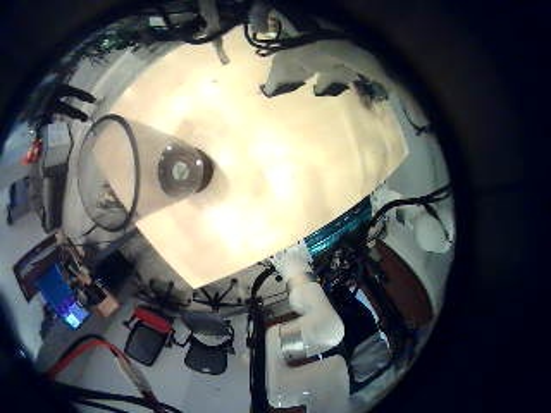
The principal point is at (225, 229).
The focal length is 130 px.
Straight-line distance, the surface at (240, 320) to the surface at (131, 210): 193.1 cm.
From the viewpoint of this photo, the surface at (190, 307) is 177.1 cm away.
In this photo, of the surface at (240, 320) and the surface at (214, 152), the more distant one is the surface at (240, 320).
